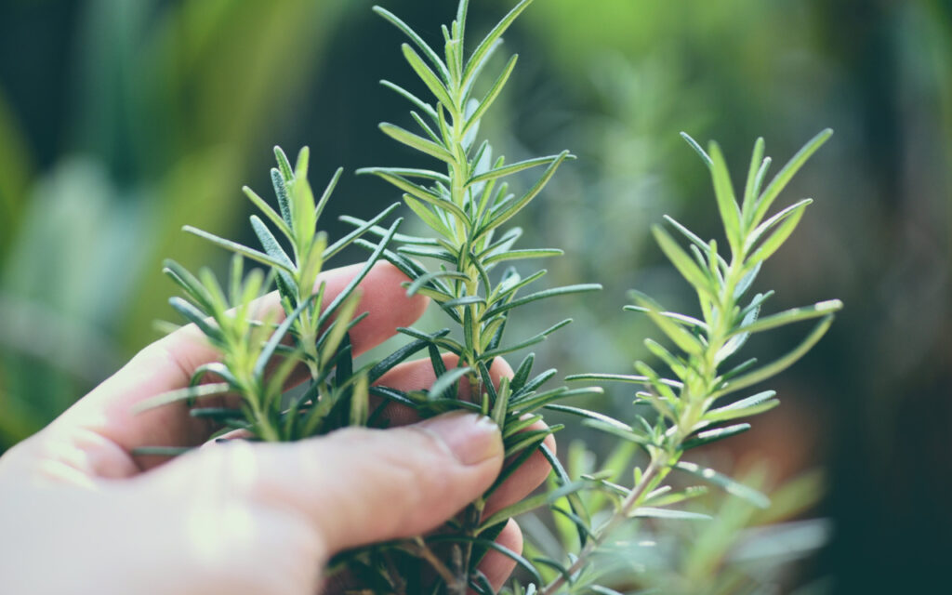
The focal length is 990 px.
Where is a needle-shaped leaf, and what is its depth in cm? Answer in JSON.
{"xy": [779, 362], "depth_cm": 19.5}
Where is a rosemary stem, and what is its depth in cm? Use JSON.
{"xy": [611, 522], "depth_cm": 23.0}
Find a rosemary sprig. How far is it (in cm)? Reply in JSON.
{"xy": [268, 336], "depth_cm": 23.2}
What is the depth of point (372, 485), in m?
0.217
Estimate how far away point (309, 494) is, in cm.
21.2
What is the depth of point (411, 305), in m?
0.281
